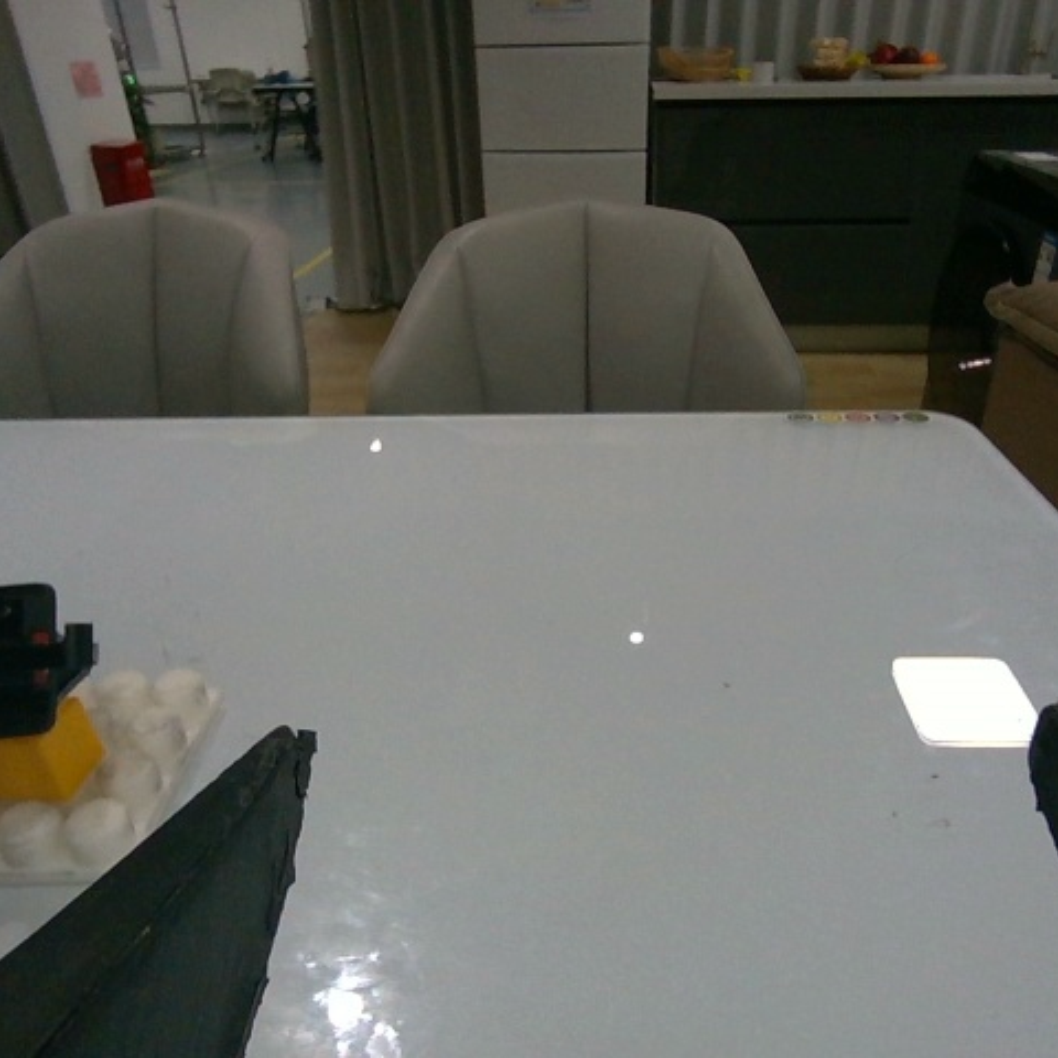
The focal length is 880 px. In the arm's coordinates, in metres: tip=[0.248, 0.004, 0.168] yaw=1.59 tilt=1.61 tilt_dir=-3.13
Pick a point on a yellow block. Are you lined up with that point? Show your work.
Yellow block: pixel (47, 765)
Going straight down, the gripper lands: below the picture
Offset right in the picture ≈ -0.244 m
Offset up in the picture ≈ 0.221 m
Picture right, in the arm's axes = (cos(yaw), sin(yaw)) = (cos(1.59), sin(1.59)) = (-0.019, 1.000)
Picture up, in the arm's axes = (-sin(yaw), cos(yaw)) = (-1.000, -0.019)
Move = offset right × picture right + offset up × picture up = -0.244 × (-0.019, 1.000) + 0.221 × (-1.000, -0.019) = (-0.216, -0.248) m
New position = tip + move = (0.248, 0.004) + (-0.216, -0.248) = (0.032, -0.244) m
Length of the move = √((-0.216)² + (-0.248)²) = 0.329 m
Lined up (within 0.02 m)? 0.329 ≥ 0.02, so no
